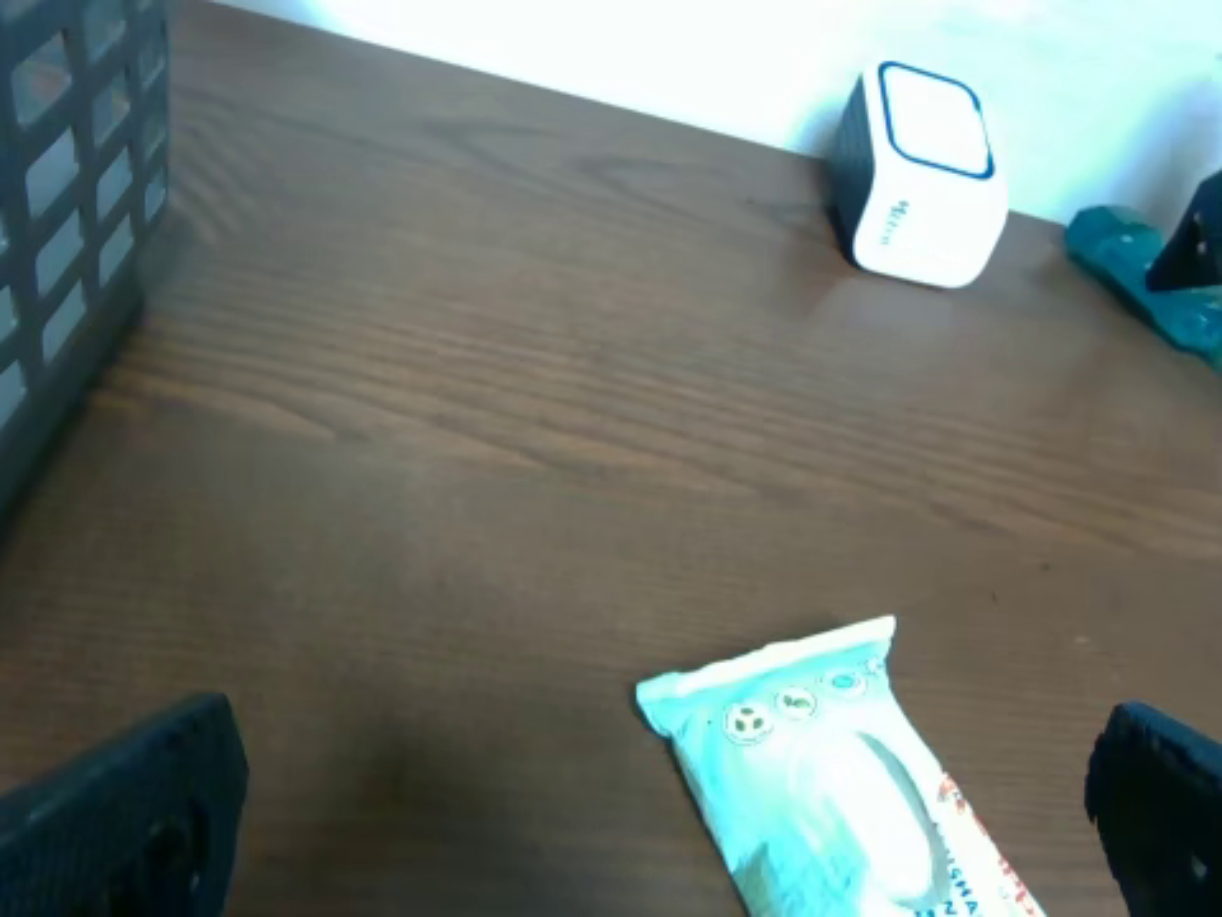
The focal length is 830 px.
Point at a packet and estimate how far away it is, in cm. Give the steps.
Pixel: (849, 831)
Opposite edges: (724, 857), (929, 754)
Apparent size = √((929 − 724)² + (857 − 754)²) = 229 px
Actual size ≈ 6.2 cm
Depth = focal length × actual size ÷ apparent size = 830 × 6.2 ÷ 229 = 22.5 cm
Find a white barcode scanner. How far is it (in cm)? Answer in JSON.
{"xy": [917, 177], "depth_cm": 45.6}
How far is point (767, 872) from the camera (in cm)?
21.3
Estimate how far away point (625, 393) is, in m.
0.349
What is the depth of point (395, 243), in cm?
37.5
